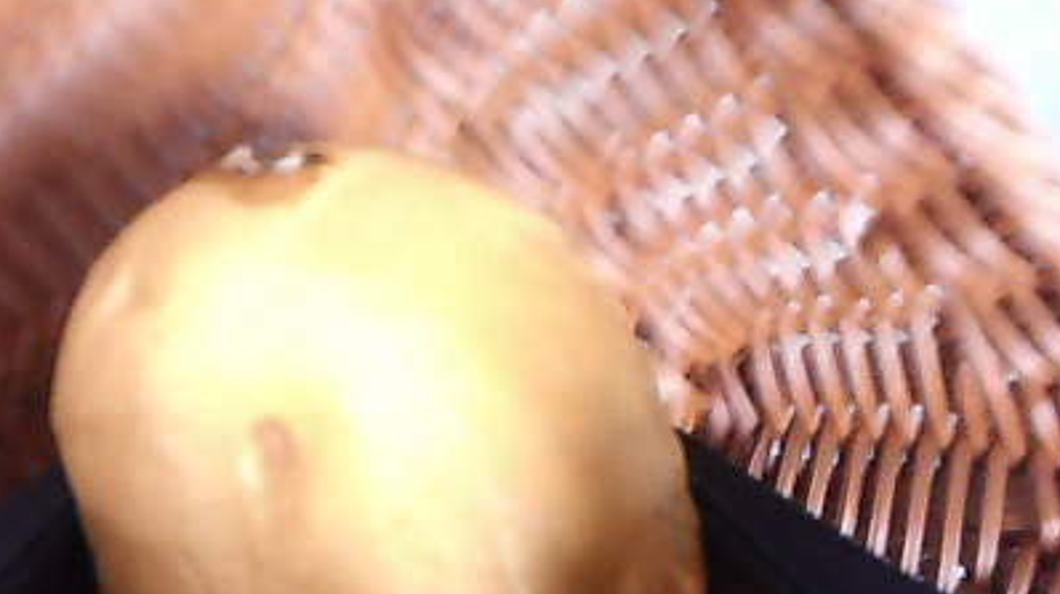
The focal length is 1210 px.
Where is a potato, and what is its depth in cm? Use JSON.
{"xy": [374, 459], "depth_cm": 8.8}
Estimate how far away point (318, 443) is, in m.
0.089
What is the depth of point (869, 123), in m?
0.183
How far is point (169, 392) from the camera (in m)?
0.092
